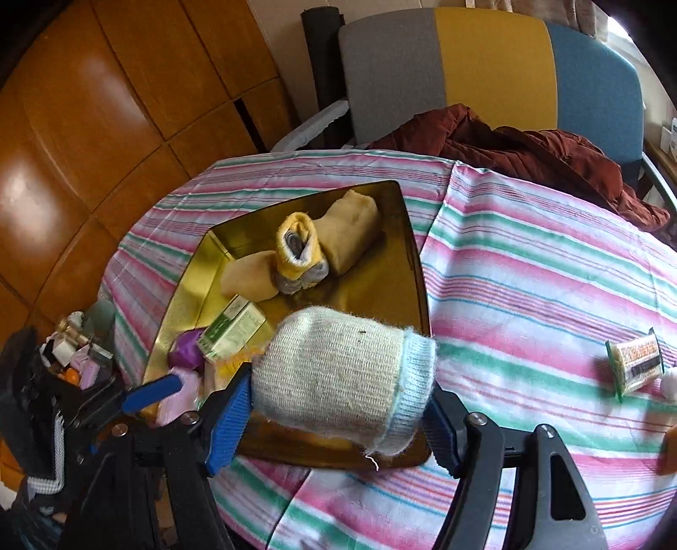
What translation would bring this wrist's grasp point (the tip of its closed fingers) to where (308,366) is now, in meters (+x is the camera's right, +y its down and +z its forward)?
(-0.010, -0.010, -0.034)

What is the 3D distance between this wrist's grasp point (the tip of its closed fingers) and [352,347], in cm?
3.7

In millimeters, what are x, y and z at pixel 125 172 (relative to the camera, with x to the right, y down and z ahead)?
(-725, -430, 613)

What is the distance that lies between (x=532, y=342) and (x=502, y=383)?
5.1 centimetres

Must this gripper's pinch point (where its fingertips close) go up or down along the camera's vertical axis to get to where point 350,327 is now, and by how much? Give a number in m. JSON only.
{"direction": "up", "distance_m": 0.024}

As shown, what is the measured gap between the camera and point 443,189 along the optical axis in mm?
316

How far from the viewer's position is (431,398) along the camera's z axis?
0.084m

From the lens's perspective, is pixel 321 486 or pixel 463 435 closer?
pixel 463 435

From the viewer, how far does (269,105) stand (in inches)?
40.74

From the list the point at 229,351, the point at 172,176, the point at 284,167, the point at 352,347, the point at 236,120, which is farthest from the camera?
the point at 236,120

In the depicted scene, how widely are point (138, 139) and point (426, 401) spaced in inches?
42.29

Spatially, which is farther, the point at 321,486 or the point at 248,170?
the point at 248,170

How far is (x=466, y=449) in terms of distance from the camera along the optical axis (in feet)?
0.199

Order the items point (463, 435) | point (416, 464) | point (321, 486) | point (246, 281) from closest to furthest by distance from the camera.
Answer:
1. point (463, 435)
2. point (416, 464)
3. point (321, 486)
4. point (246, 281)

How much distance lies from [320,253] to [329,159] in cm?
30.9

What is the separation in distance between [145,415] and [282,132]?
4.562 ft

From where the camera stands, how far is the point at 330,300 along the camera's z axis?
26.8 centimetres

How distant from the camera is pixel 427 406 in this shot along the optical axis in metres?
0.085

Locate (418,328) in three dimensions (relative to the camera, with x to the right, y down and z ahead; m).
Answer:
(0.075, 0.029, 0.220)

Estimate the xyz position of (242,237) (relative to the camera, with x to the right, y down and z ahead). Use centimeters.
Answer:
(-13.2, -8.5, 35.9)

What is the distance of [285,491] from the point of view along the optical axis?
0.552ft

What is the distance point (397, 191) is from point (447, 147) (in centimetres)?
28.8

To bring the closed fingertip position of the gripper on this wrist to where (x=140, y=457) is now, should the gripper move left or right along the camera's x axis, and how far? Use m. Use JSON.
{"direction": "left", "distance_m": 0.061}

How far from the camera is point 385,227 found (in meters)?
0.300

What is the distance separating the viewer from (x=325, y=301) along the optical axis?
0.269 m

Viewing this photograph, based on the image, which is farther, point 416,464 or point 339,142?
point 339,142

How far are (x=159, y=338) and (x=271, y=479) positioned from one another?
196 mm
